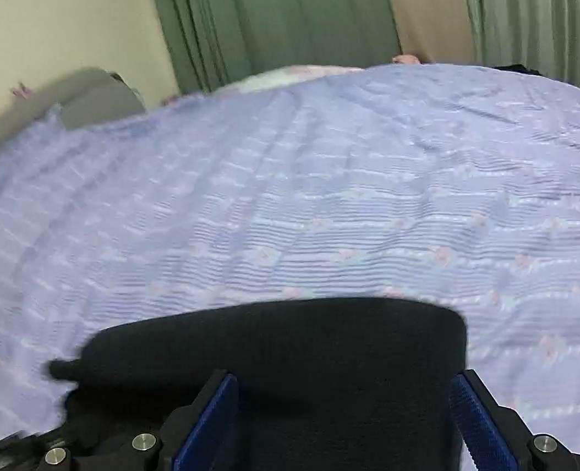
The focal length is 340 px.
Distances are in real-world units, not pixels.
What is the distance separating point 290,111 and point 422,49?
128.8 centimetres

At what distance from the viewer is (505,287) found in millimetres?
235

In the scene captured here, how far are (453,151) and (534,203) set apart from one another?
0.486 ft

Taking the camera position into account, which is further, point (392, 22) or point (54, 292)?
point (392, 22)

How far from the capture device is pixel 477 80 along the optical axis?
769mm

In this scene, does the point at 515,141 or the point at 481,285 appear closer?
the point at 481,285

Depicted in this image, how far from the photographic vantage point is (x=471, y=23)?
1.328 m

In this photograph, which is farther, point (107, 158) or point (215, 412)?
point (107, 158)

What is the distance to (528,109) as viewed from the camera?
0.549 meters

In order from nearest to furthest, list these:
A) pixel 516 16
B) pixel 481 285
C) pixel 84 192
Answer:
1. pixel 481 285
2. pixel 84 192
3. pixel 516 16

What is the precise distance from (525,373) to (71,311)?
19.03 inches

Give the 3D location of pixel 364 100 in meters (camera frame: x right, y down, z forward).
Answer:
(0.149, -0.292, 0.680)

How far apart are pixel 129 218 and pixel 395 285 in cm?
42.5

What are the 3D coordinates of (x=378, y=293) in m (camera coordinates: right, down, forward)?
(0.071, 0.046, 0.265)

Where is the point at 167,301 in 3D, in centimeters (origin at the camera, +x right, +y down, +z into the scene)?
(-12.6, 6.2, 32.5)

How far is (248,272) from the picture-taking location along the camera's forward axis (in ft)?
1.064

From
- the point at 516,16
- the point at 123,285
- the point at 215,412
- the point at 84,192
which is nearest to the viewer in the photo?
the point at 215,412

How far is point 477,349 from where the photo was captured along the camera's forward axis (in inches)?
7.97

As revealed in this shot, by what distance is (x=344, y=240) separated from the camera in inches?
12.80

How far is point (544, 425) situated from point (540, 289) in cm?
12.0

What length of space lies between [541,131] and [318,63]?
157.9 cm

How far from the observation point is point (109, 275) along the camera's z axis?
396 millimetres

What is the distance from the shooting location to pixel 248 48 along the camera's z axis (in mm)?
1812
